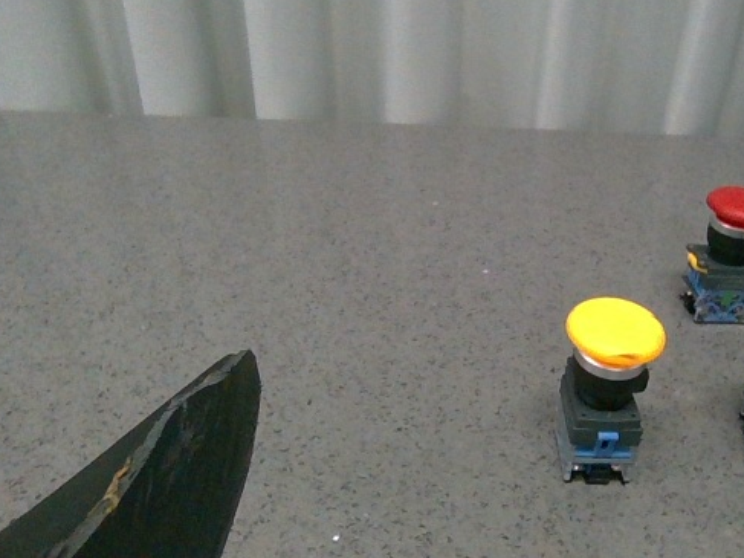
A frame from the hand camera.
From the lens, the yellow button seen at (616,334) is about 24 centimetres away.
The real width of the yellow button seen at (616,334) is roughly 4 centimetres.
